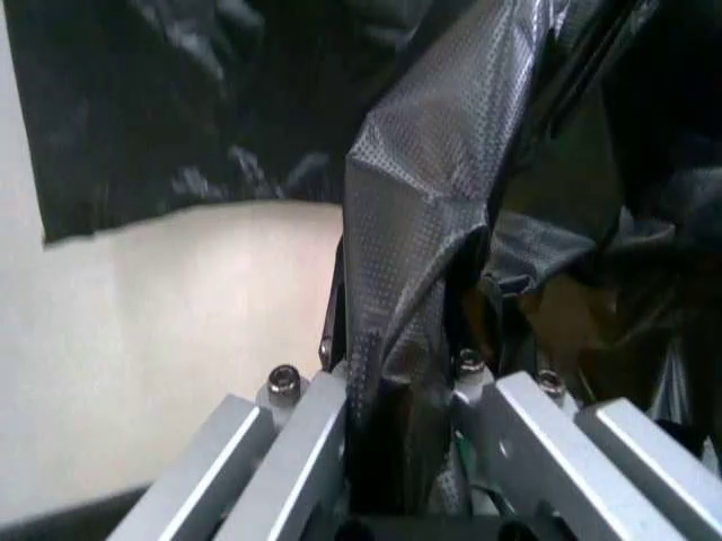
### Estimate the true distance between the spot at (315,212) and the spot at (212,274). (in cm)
11.1cm

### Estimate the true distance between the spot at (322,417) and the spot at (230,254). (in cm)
30.2cm

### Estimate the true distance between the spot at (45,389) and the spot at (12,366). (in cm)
2.9cm

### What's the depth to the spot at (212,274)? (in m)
0.354m

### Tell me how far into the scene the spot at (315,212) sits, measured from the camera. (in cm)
37.3cm

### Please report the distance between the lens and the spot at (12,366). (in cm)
31.1cm

